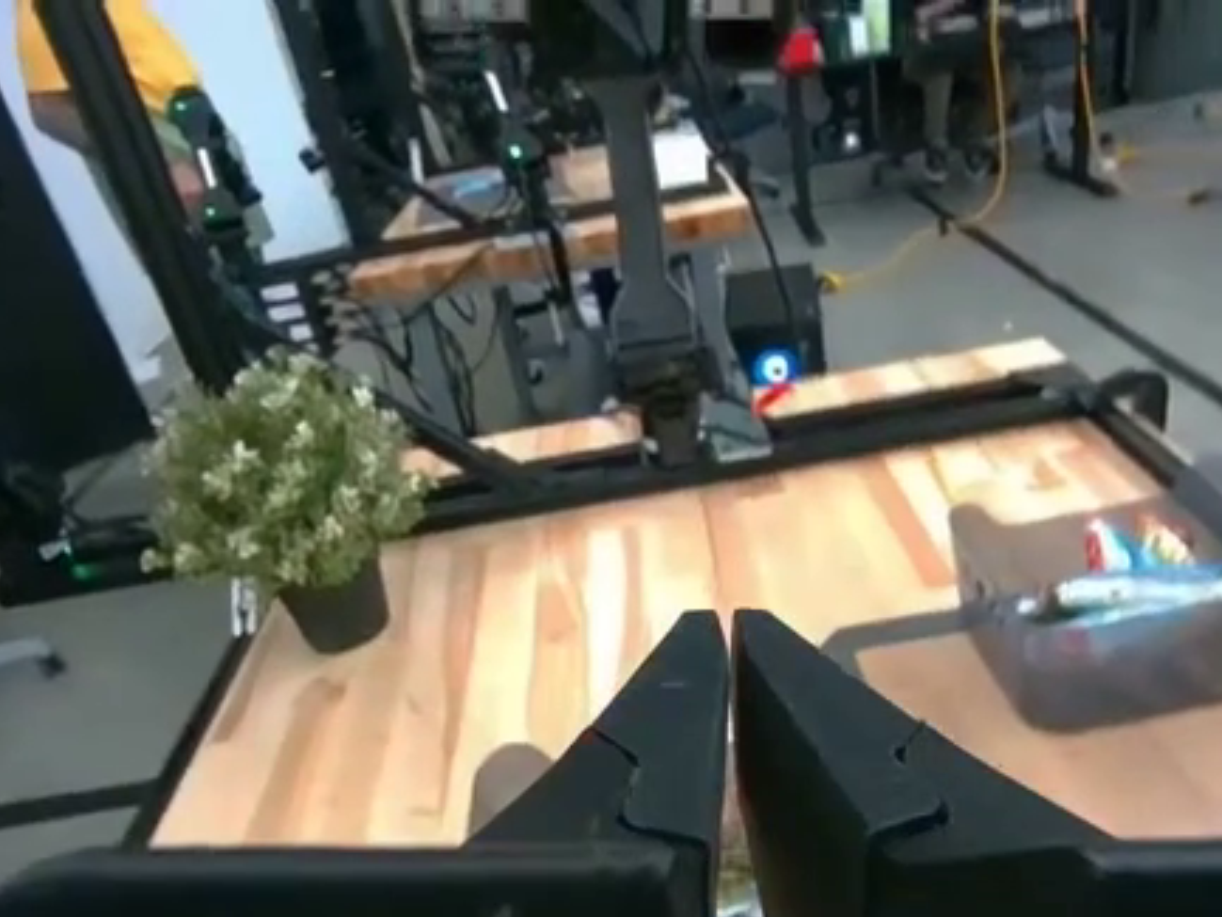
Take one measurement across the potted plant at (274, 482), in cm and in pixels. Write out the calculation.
Physical span ≈ 16.8 cm
Endpoints: (161, 427), (389, 539)
Span in the image = √((389 − 161)² + (539 − 427)²) = 254 px
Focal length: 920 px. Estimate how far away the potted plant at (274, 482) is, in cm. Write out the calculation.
Distance from the camera = focal length × physical span / span in the image = 920 × 16.8 / 254 = 60.9 cm
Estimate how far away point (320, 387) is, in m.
0.63
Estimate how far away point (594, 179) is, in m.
2.05
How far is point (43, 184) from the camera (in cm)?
286.5
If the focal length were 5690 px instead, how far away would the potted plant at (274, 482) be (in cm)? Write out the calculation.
Distance from the camera = focal length × physical span / span in the image = 5690 × 16.8 / 254 = 376.3 cm
